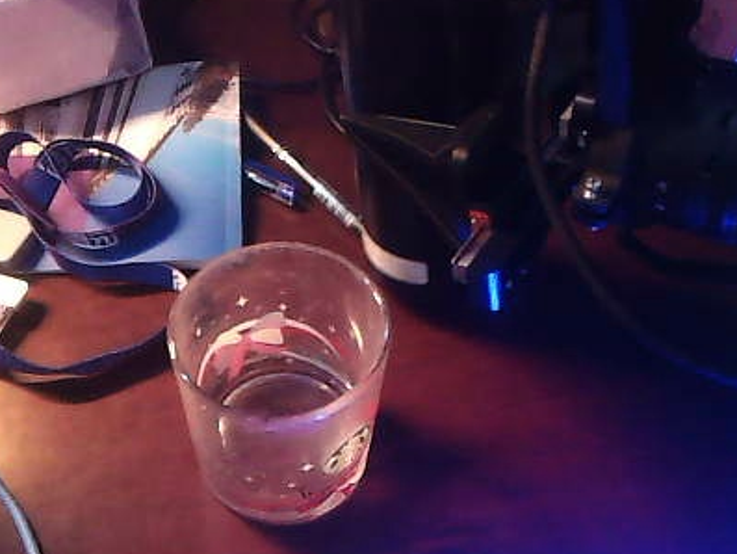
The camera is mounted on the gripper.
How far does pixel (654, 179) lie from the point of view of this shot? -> approximately 28.0 centimeters
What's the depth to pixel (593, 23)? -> approximately 26.2 centimeters
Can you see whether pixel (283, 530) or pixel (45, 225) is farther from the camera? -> pixel (45, 225)
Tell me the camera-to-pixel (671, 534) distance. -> approximately 35.2 centimeters
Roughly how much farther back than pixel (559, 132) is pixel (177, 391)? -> approximately 9.4 centimeters
